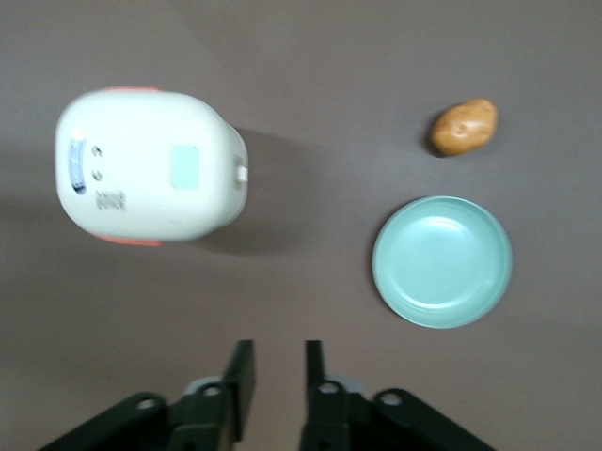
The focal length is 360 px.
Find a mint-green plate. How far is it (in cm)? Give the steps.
Location: (442, 257)
Opposite edges: (372, 262), (511, 262)
Size in pixels = 511 - 372 = 139 px
True size ~ 20.4 cm
Depth = focal length * true size / size in pixels = 360 * 20.4 / 139 = 52.8 cm
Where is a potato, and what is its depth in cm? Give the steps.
Location: (467, 126)
Opposite edges: (433, 141), (497, 113)
Size in pixels = sqrt((497 - 433)**2 + (141 - 113)**2) = 70 px
True size ~ 9.1 cm
Depth = focal length * true size / size in pixels = 360 * 9.1 / 70 = 46.8 cm
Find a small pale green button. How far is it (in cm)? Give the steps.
Location: (184, 155)
Opposite edges: (184, 145), (184, 189)
Size in pixels = 189 - 145 = 44 px
True size ~ 4.6 cm
Depth = focal length * true size / size in pixels = 360 * 4.6 / 44 = 37.6 cm
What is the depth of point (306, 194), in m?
0.556
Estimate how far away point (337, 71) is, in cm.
53.9
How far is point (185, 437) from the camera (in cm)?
8.0
